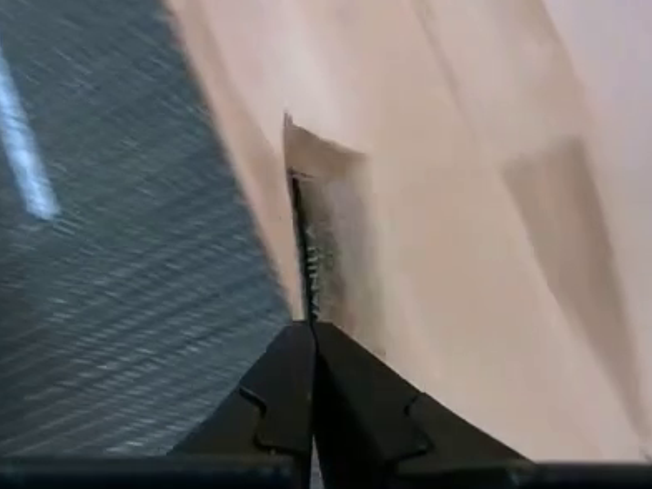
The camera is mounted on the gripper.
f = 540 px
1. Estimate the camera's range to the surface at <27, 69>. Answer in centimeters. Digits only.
23.6
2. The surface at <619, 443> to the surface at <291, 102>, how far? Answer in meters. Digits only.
0.190
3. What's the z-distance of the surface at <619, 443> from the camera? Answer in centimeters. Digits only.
22.0
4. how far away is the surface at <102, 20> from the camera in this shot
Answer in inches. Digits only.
9.2
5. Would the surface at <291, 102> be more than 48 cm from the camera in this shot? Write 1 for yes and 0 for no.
0
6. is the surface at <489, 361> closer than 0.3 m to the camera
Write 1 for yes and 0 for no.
1
